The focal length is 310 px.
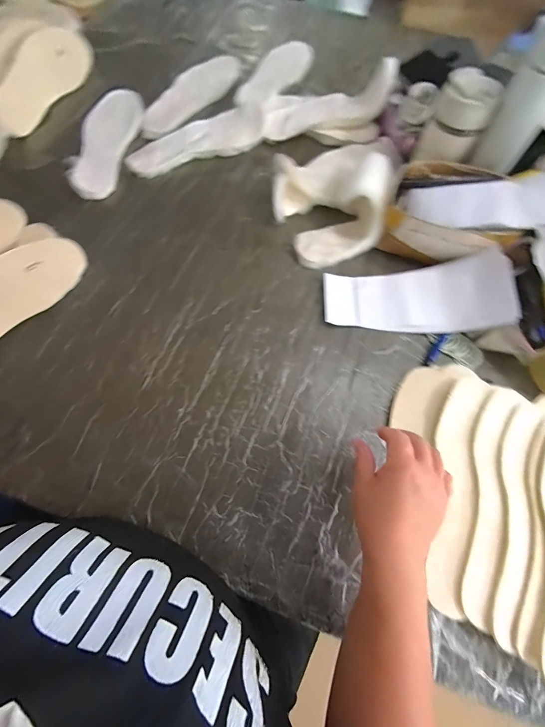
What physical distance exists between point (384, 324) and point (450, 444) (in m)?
0.19

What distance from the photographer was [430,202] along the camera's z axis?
47.1 cm

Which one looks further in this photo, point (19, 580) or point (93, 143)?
point (93, 143)

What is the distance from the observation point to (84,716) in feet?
0.55

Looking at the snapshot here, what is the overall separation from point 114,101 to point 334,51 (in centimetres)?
48.2

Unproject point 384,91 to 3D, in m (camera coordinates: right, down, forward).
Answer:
(0.209, -0.510, 0.576)

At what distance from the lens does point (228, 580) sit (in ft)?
1.15

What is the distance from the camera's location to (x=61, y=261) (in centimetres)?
47.8

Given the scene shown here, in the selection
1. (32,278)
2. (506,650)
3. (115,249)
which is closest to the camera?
(506,650)

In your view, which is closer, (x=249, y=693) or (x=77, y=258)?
(x=249, y=693)

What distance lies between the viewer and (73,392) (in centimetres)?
43.2

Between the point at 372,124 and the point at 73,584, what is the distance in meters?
0.81

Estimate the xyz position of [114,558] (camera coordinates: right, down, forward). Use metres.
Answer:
(-0.129, 0.159, 0.250)

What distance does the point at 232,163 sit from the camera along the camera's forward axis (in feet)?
1.94

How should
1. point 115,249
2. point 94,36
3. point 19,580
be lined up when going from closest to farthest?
point 19,580, point 115,249, point 94,36

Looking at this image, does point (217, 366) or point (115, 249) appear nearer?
point (217, 366)

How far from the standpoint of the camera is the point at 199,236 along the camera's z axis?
53.9 cm

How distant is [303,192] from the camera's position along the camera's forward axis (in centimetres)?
51.9

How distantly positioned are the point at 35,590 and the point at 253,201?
58.6cm

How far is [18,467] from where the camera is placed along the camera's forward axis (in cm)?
39.0

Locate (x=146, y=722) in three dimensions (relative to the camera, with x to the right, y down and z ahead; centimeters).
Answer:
(-7.1, 20.2, 17.3)

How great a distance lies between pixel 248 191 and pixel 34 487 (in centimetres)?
56.8

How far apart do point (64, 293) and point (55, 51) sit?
550mm
